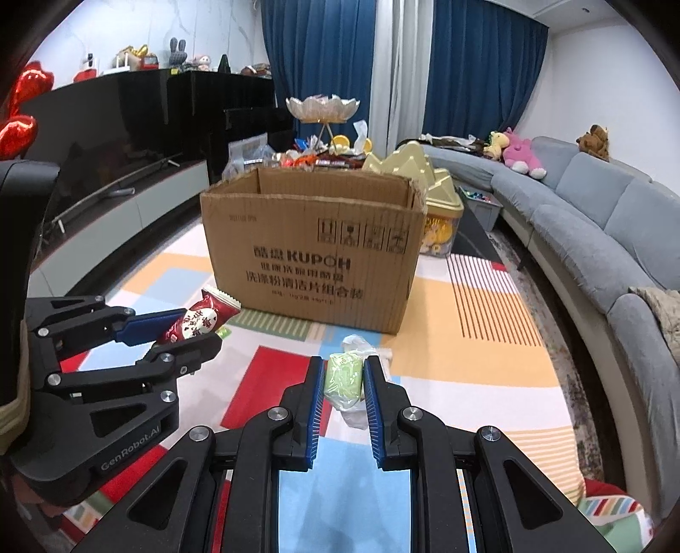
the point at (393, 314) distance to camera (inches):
11.0
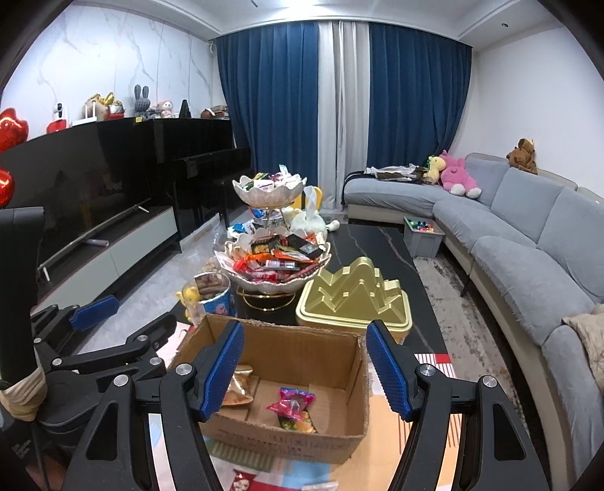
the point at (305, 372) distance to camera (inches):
13.4
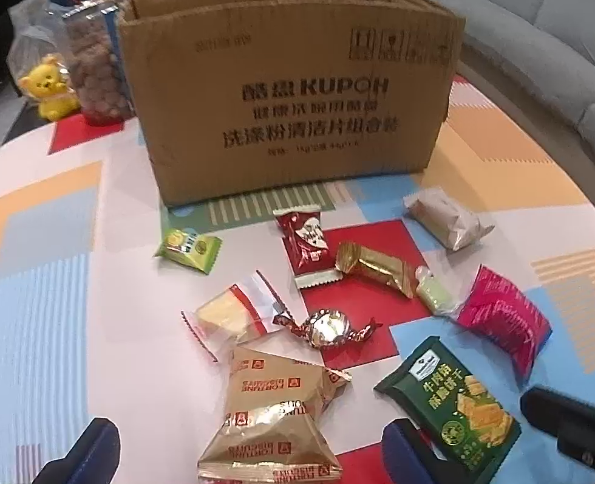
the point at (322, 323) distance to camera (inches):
8.1
